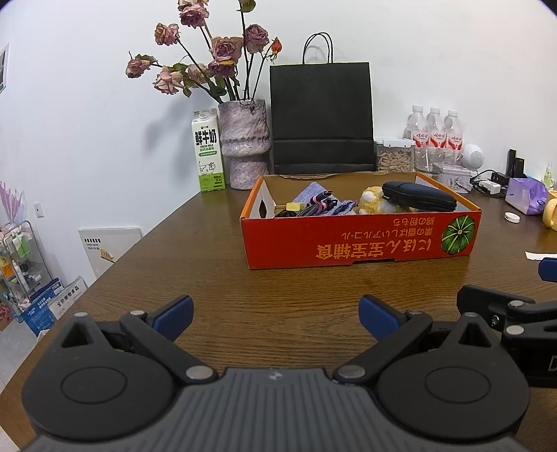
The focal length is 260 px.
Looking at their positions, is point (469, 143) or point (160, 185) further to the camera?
point (160, 185)

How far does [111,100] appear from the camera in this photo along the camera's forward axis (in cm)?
74.1

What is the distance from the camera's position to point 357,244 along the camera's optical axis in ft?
1.011

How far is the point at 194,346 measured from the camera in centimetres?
22.0

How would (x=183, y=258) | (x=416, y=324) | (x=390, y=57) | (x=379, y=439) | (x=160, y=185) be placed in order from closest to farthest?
(x=379, y=439)
(x=416, y=324)
(x=183, y=258)
(x=390, y=57)
(x=160, y=185)

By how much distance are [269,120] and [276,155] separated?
117 millimetres

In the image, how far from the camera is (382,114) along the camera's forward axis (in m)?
0.662

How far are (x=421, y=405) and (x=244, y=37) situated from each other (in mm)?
650

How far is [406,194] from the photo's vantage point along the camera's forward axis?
311 millimetres

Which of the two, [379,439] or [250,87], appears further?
[250,87]

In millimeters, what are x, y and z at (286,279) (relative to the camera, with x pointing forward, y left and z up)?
(311, -12, -57)

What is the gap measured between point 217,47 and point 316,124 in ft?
1.010

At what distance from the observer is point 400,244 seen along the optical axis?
0.305 meters

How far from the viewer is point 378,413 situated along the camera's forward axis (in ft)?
0.139

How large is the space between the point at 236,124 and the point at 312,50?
32.5 cm

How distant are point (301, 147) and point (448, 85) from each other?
20.87 inches

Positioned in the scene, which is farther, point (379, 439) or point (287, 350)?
point (287, 350)

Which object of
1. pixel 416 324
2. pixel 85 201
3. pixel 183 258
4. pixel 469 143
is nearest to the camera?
pixel 416 324

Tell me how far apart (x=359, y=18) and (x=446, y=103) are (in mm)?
368

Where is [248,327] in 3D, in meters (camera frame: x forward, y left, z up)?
(0.242, 0.027, -0.092)

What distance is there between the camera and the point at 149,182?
0.861 m

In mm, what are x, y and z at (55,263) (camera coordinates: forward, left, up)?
(1172, 1376, -192)

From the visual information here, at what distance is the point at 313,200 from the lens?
1.162ft
